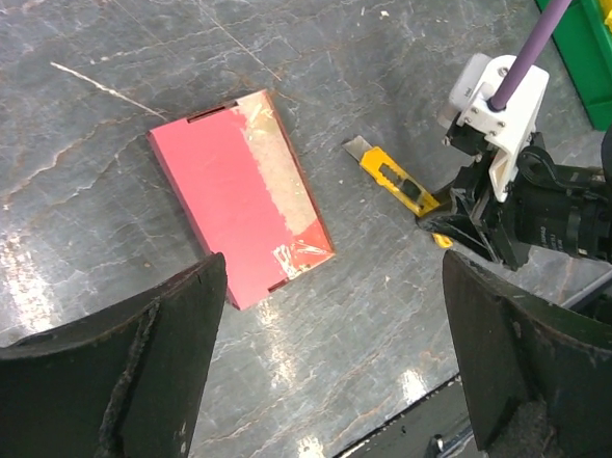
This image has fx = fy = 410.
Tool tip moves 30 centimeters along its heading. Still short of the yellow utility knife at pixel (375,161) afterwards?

no

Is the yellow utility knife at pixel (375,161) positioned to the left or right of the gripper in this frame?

right

